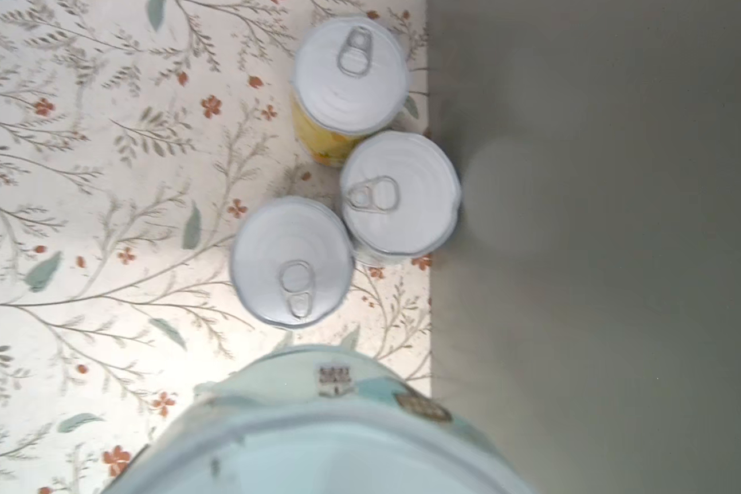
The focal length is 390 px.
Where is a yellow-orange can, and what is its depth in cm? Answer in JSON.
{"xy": [349, 81], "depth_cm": 24.7}
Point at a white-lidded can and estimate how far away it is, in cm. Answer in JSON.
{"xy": [399, 179], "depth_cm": 23.9}
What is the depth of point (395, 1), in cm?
32.1
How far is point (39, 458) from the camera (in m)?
0.266
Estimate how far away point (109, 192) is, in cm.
29.1
